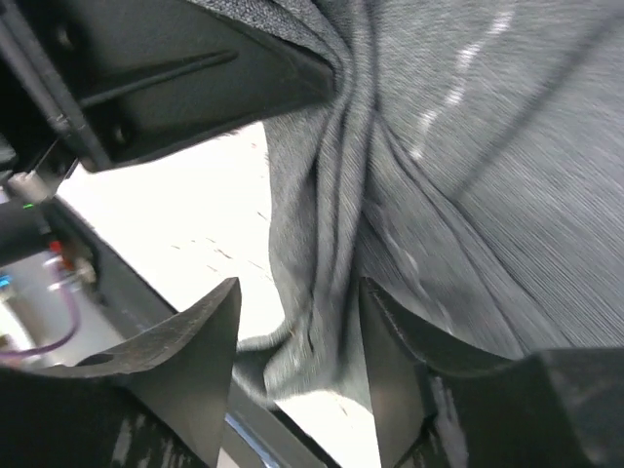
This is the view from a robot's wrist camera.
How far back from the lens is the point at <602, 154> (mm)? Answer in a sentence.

The point at <602, 154> has a depth from the camera of 105 millimetres.

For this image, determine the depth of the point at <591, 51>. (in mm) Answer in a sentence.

The point at <591, 51> lies at roughly 98 millimetres from the camera.

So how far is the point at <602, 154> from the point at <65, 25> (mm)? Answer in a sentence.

The direct distance between the point at <602, 154> and the point at <65, 25> works out to 155 millimetres.

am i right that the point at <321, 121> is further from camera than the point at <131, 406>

yes

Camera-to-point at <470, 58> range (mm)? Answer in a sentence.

The distance from the camera to the point at <470, 58> comes out to 115 millimetres.

